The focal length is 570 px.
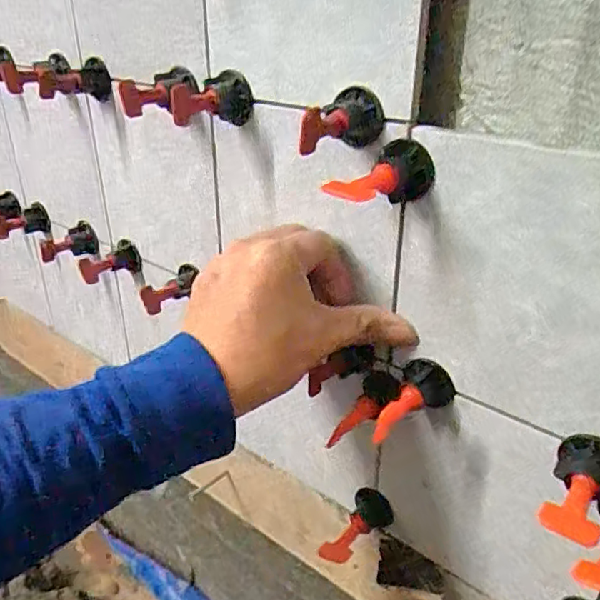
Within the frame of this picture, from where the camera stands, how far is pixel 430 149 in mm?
296

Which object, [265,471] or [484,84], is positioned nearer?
[484,84]

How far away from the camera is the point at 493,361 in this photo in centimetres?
31.7

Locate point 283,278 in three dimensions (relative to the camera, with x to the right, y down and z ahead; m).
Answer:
(-0.009, -0.012, 0.303)

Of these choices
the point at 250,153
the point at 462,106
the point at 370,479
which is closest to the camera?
the point at 462,106

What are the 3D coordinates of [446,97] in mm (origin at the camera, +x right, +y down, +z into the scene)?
(75, -104, 292)

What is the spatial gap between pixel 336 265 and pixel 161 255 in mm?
206

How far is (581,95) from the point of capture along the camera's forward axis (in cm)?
25.9

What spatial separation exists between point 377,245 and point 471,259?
6.1 centimetres

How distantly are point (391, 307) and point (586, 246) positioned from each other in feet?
0.397

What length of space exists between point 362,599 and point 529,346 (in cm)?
30.4

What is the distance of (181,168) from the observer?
0.424 m

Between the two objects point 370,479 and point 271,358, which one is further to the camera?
point 370,479

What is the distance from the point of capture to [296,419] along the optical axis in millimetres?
455

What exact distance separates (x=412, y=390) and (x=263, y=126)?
0.612ft

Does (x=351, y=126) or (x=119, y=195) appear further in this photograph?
(x=119, y=195)

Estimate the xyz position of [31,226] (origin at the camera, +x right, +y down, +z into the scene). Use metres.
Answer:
(-0.280, -0.076, 0.592)

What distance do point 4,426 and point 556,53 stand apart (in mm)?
306

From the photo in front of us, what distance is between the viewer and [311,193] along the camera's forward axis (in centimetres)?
35.6

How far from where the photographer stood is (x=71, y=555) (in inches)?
32.96

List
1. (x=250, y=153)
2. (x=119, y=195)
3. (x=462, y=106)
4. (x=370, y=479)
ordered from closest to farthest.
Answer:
(x=462, y=106) → (x=250, y=153) → (x=370, y=479) → (x=119, y=195)

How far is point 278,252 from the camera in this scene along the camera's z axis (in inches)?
12.09

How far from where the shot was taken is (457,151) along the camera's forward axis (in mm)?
284
